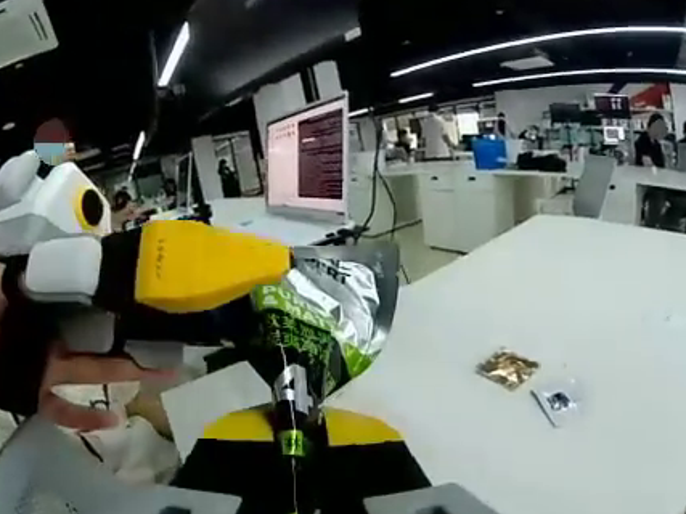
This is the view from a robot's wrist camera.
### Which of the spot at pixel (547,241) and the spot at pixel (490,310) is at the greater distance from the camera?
My answer is the spot at pixel (547,241).

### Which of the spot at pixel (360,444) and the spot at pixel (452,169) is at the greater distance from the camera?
My answer is the spot at pixel (452,169).

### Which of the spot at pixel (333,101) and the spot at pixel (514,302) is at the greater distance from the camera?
My answer is the spot at pixel (333,101).

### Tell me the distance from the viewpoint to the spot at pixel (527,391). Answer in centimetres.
32.0 centimetres, roughly.

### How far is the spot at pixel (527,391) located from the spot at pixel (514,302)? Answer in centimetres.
I get 22.6 centimetres.

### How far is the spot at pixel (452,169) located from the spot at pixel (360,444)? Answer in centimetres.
They're about 287.5 centimetres apart.

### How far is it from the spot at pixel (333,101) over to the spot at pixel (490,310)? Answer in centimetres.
Around 46.7 centimetres, point to point.

